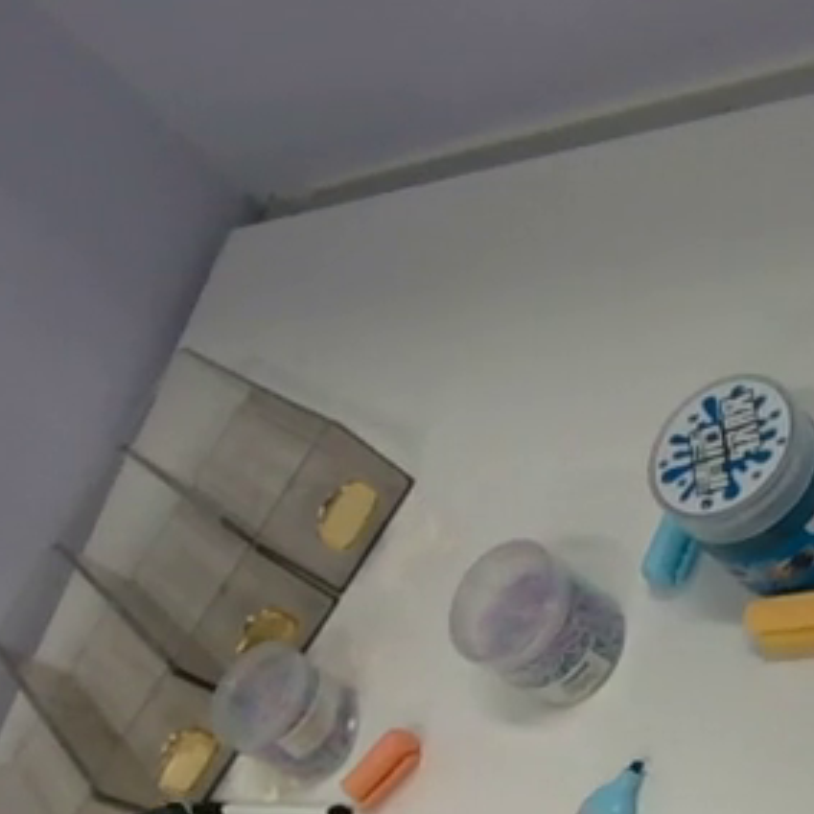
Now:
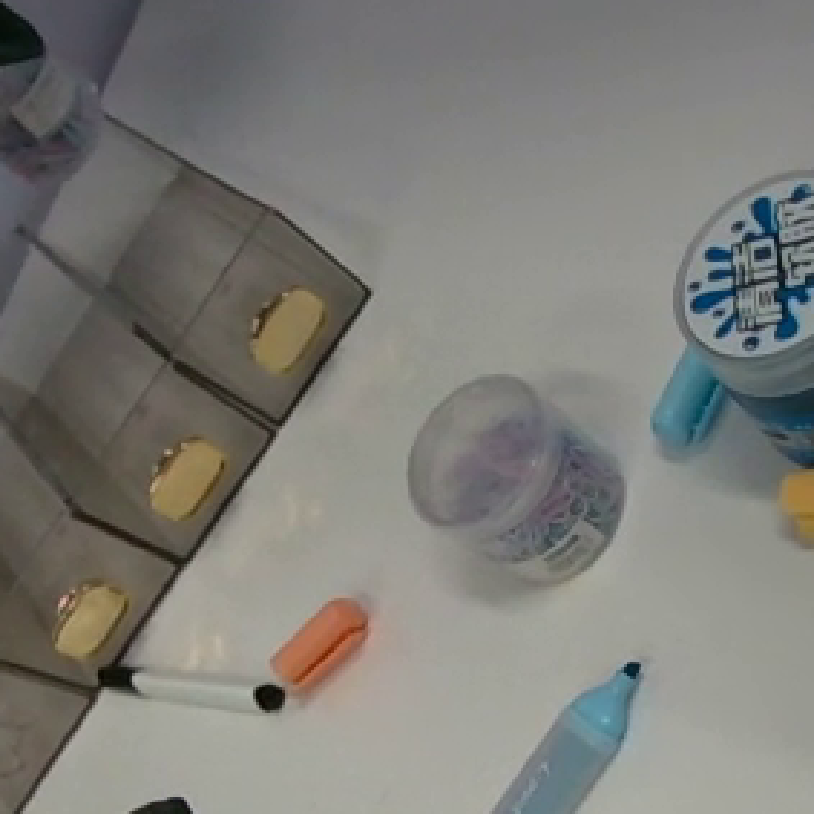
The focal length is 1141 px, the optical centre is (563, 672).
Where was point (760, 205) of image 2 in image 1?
[709, 402]
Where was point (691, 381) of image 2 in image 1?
[670, 537]
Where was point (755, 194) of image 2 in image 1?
[704, 393]
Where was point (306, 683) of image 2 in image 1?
[370, 801]
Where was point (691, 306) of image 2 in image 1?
[661, 479]
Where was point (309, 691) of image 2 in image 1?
[373, 808]
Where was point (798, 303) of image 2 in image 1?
[739, 472]
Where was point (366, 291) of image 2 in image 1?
[410, 481]
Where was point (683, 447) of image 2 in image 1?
[668, 588]
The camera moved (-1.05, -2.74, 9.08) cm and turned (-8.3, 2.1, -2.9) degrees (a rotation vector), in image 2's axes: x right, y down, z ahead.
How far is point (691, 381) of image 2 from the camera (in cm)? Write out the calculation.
Match in image 1: (670, 537)
Lens distortion: small
Without the rotation = (670, 537) rotated by (8.3, -2.1, 2.9) degrees = (641, 371)
Disparity in x = 641 − 691 = -50 px
Pixels from centre = 641 − 563 = 78 px
Depth = (focal length × move right − pixels from centre × move ahead) / disparity = (1141 × (-1.05) − 78 × 9.08) / (-50) = (-1198.05 − 708.24) / (-50) = -1906.29 / (-50) = 38.1 cm
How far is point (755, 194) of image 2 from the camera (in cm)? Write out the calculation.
Match in image 1: (704, 393)
Lens distortion: small
Without the rotation = (704, 393) rotated by (8.3, -2.1, 2.9) degrees = (686, 219)
Disparity in x = 686 − 755 = -69 px
Pixels from centre = 686 − 563 = 123 px
Depth = (focal length × move right − pixels from centre × move ahead) / disparity = (1141 × (-1.05) − 123 × 9.08) / (-69) = (-1198.05 − 1116.84) / (-69) = -2314.89 / (-69) = 33.5 cm
